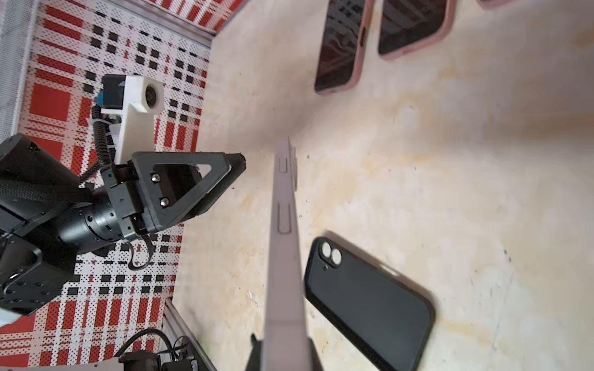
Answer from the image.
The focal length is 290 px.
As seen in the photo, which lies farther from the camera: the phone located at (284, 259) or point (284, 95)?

It would be point (284, 95).

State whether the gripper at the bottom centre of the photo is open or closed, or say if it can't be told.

It can't be told for sure, because only one blurry pinkish piece is clearly seen in front of the camera there.

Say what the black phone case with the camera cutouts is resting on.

The black phone case is lying on a pale, blotchy tabletop.

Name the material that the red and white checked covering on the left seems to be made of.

It seems to be made of woven fabric or a woven plastic sheet.

